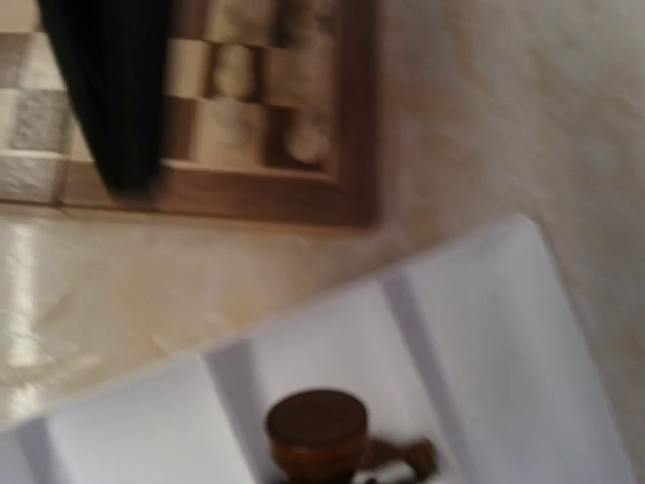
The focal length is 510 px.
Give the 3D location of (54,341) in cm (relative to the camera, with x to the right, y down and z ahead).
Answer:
(-12.4, 4.6, 22.4)

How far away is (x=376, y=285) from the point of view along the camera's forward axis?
248 millimetres

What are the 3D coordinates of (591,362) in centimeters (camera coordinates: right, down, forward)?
(15.0, 6.6, 25.8)

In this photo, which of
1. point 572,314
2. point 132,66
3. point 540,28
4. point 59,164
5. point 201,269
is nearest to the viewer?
point 132,66

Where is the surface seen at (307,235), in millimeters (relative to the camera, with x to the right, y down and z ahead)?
(-5, -3, 245)

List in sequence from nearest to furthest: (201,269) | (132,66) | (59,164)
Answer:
(132,66), (59,164), (201,269)

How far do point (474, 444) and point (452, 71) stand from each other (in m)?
0.201

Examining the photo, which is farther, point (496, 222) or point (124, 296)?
point (496, 222)

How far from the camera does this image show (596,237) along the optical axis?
0.893 ft

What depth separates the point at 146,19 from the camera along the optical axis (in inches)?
2.92

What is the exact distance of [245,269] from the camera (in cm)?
24.3

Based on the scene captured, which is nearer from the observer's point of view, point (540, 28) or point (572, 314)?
point (572, 314)

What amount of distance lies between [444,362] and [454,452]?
0.147 feet

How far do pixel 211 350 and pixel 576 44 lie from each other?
11.26 inches

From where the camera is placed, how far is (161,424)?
0.223 m

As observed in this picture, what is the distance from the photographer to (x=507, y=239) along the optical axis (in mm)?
264

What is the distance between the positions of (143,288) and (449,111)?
0.185 metres

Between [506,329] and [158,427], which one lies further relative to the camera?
[506,329]

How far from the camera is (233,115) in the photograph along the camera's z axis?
0.227 metres

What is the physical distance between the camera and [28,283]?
0.227 m

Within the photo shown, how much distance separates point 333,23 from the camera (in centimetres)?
24.6

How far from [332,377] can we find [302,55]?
0.154 metres

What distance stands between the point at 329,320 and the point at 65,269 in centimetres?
12.9
